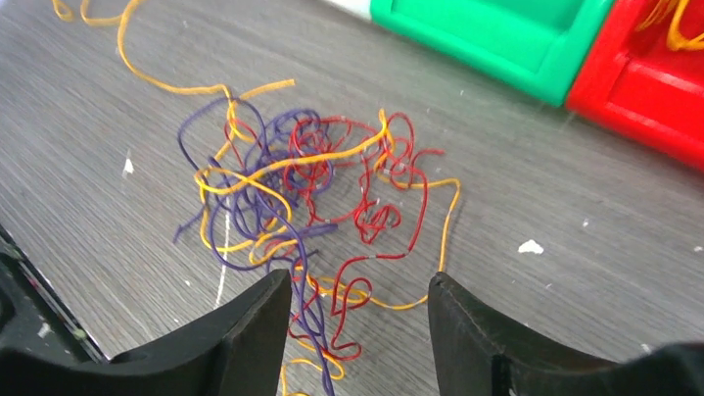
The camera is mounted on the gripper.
Which side should I shove the red bin near <680, 92> from, right or left, so it slides out of the frame across the closer side edge? Return JSON.
Answer:
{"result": "left"}
If this photo were placed immediately to the right of another photo, would the green bin near <503, 43> be closer to the join than to this photo's outer edge? Return JSON.
Answer:
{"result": "no"}
